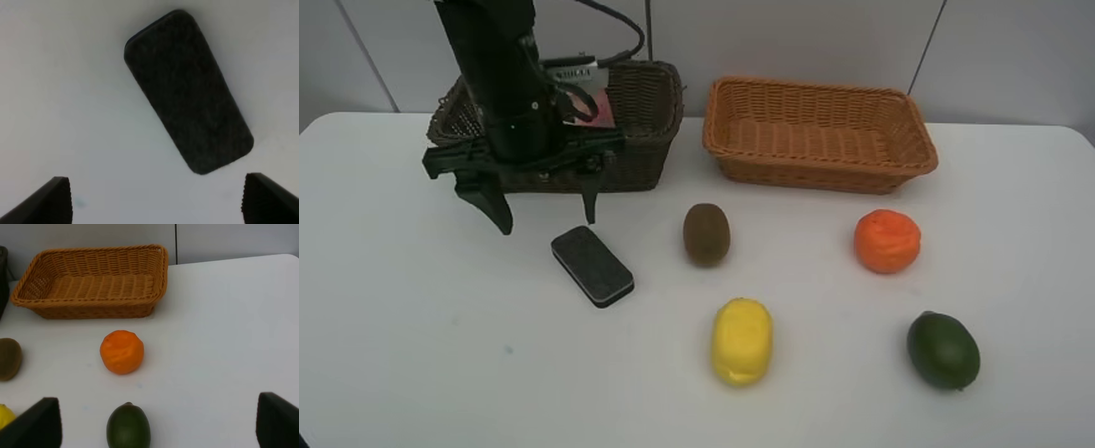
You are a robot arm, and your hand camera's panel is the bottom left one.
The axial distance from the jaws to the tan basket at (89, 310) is 16 inches.
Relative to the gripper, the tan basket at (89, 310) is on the left.
